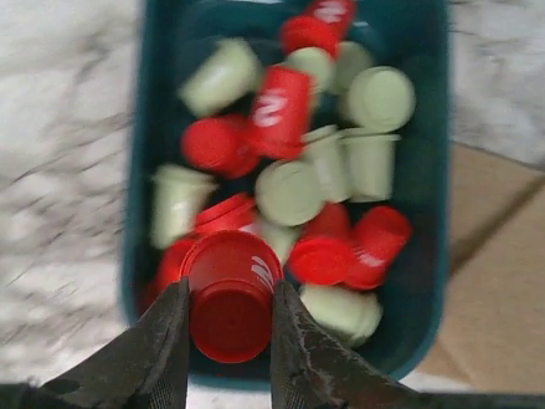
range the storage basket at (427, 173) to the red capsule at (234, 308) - 176 millimeters.
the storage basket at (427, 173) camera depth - 271 millimeters.
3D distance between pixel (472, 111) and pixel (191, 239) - 214 millimeters.
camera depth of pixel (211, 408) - 284 millimeters.
